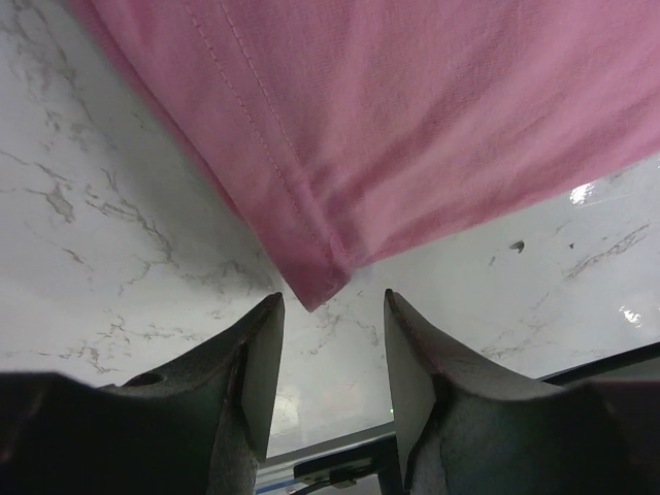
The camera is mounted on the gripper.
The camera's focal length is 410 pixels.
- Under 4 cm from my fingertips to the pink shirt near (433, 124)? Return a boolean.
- false
